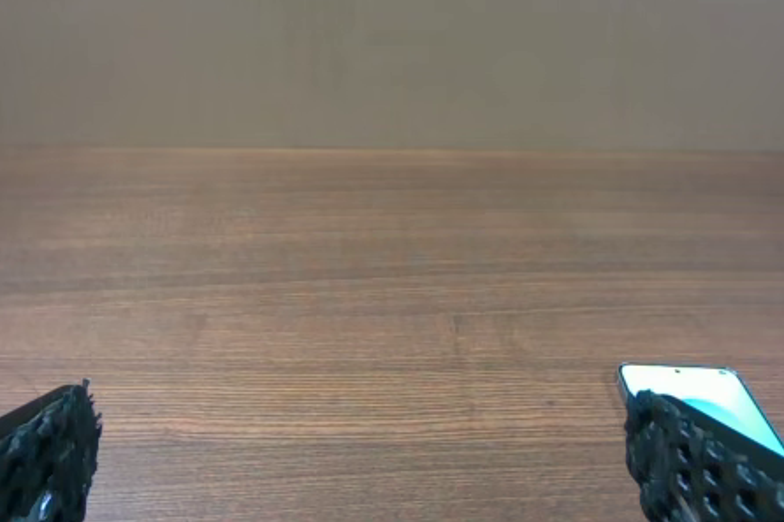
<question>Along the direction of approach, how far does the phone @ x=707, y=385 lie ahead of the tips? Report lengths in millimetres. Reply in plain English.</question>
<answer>The phone @ x=707, y=385 is 180 mm ahead.</answer>
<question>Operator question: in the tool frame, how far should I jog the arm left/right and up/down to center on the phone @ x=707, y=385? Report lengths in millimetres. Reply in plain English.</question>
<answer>It's 192 mm right and 158 mm down in the gripper's frame.</answer>
